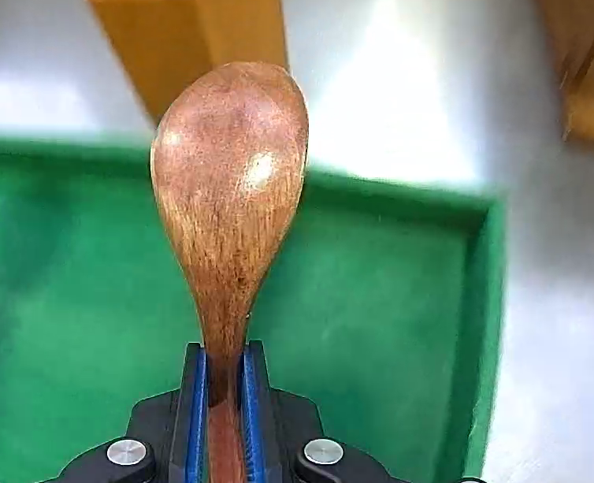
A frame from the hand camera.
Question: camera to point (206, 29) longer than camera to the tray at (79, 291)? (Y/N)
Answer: N

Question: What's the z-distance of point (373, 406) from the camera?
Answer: 183 millimetres

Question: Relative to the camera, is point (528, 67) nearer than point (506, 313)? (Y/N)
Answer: N

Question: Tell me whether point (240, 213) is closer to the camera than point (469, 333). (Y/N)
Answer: Y

